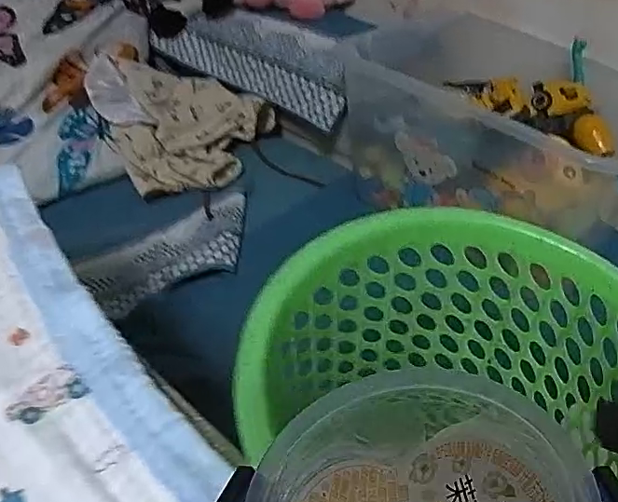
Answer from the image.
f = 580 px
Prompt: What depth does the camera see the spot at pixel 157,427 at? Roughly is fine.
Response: 0.26 meters

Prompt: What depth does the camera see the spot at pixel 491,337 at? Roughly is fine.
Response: 0.41 meters

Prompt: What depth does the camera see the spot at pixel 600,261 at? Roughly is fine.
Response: 0.34 meters

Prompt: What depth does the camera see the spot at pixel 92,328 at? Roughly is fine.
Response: 0.31 meters

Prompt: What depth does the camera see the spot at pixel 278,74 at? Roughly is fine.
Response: 1.00 meters

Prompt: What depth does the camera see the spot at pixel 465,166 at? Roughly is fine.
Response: 0.71 meters

